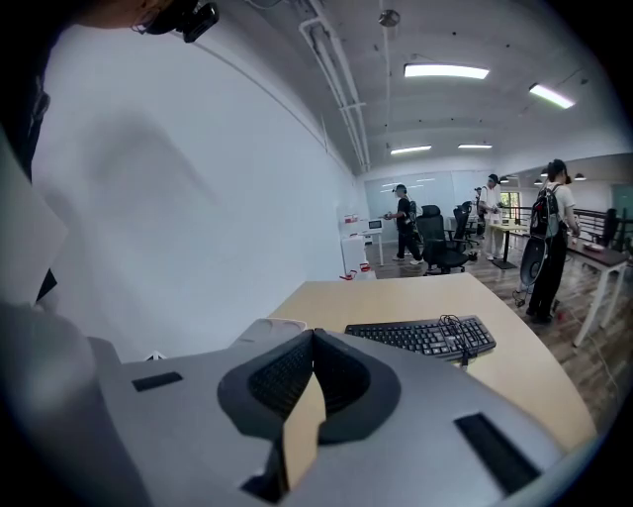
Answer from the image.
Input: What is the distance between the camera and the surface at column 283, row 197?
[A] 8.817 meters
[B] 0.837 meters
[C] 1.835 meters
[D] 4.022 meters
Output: B
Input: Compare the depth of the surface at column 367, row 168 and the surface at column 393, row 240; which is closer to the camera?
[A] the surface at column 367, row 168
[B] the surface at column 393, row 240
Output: A
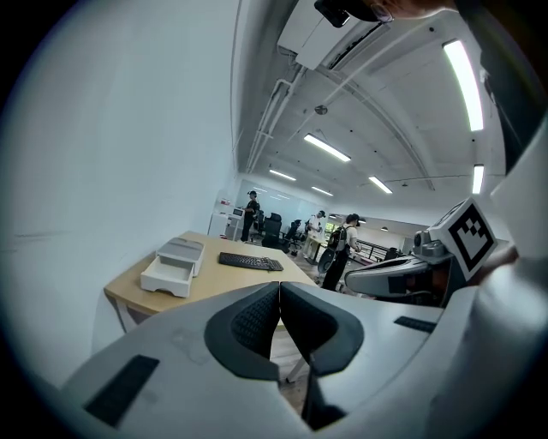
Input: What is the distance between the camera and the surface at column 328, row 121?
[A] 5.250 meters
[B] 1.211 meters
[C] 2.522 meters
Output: C
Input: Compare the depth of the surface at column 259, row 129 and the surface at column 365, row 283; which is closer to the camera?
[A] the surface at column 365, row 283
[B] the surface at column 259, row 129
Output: A
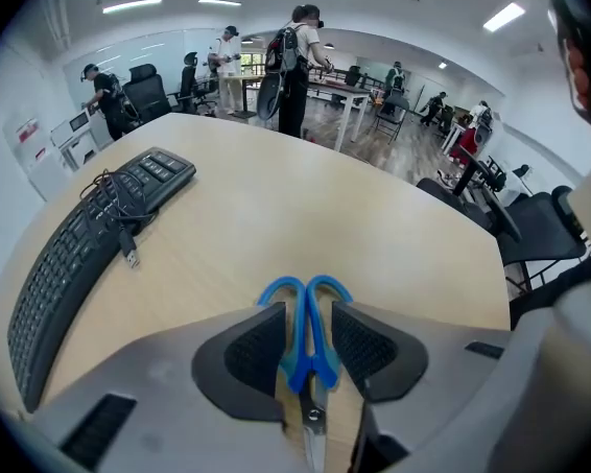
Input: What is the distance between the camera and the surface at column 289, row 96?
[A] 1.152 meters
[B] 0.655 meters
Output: A
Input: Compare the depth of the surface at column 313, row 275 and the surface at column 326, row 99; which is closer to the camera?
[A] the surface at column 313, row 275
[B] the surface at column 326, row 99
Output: A
